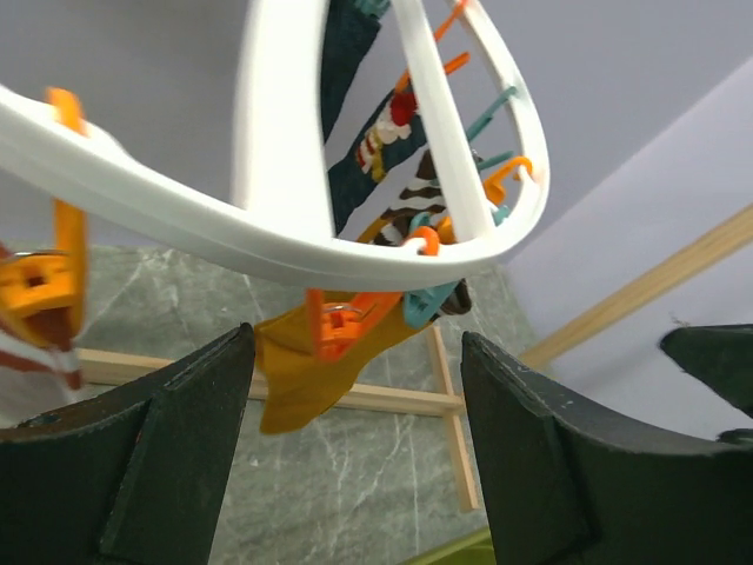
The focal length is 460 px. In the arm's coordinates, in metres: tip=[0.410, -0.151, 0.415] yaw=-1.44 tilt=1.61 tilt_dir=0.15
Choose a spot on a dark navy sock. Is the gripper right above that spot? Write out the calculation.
Dark navy sock: at (337, 80)
Going straight down, the gripper lands at: (356, 340)
Offset right in the image ≈ -0.009 m
Offset up in the image ≈ 0.255 m
Image right, in the arm's axes = (cos(yaw), sin(yaw)) = (cos(-1.44), sin(-1.44)) = (0.130, -0.991)
Image up, in the arm's axes = (-sin(yaw), cos(yaw)) = (0.991, 0.130)
Move = offset right · image right + offset up · image up = -0.009 · (0.130, -0.991) + 0.255 · (0.991, 0.130) = (0.252, 0.042) m
Target = tip + move = (0.410, -0.151) + (0.252, 0.042) = (0.662, -0.109) m
Distance to move = √(0.252² + 0.042²) = 0.255 m
Lined up (within 0.02 m)? 0.255 ≥ 0.02, so no
